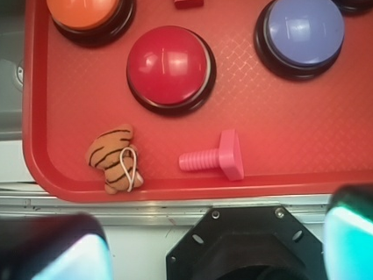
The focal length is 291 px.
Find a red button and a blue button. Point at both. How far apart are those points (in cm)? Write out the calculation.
Red button: at (168, 68), depth ≈ 26.5 cm
Blue button: at (304, 28), depth ≈ 26.5 cm
Gap across the image ≈ 13.1 cm
Depth gap = 26.5 - 26.5 = 0.0 cm
Total distance = √(gap across the image² + depth gap²) = √(13.1² + 0.0²) = 13.1 cm
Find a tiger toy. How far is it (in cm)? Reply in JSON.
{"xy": [113, 159], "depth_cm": 26.1}
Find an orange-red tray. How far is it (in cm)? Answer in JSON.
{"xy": [44, 45], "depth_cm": 29.5}
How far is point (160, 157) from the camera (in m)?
0.292
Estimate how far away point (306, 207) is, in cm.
28.6
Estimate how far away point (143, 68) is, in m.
0.267
